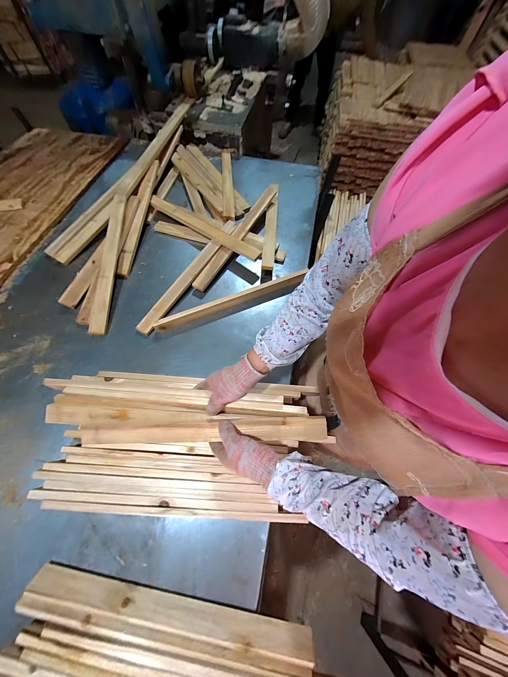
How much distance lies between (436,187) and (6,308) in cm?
97.2

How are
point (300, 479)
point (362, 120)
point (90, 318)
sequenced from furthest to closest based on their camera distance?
1. point (362, 120)
2. point (90, 318)
3. point (300, 479)

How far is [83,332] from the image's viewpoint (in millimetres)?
632

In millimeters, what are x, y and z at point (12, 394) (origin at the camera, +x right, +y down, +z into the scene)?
(-589, 138, 544)

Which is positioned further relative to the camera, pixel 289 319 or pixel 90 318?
pixel 90 318

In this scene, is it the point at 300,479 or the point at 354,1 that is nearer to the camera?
the point at 300,479

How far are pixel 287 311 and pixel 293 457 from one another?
0.253 meters

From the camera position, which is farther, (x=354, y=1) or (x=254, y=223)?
(x=354, y=1)

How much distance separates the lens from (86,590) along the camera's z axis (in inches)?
15.30

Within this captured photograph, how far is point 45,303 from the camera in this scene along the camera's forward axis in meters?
0.657

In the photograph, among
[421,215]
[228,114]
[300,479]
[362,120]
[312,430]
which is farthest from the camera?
[362,120]

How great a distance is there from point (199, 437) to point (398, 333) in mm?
392

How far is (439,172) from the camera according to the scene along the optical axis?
17.0cm

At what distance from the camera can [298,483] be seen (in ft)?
1.124

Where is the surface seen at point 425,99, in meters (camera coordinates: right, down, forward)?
(0.929, -1.294, 1.210)

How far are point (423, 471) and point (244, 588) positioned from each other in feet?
1.479

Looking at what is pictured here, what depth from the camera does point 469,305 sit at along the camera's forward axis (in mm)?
160

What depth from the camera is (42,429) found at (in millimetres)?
521

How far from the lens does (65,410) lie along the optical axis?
47.5 cm

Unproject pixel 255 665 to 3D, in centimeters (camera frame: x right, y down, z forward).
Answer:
(0.3, 52.6, 35.8)

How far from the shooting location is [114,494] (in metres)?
0.446

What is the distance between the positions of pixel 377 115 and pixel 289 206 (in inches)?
38.43

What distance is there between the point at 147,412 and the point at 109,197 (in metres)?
0.737
